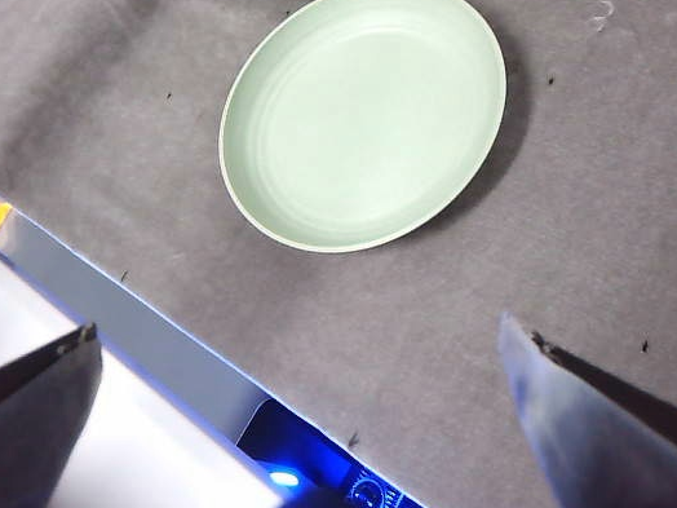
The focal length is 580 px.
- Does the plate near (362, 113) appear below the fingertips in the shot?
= no
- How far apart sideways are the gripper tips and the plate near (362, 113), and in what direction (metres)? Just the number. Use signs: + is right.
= +0.039
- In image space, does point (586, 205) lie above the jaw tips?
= yes
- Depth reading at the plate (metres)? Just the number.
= 0.401
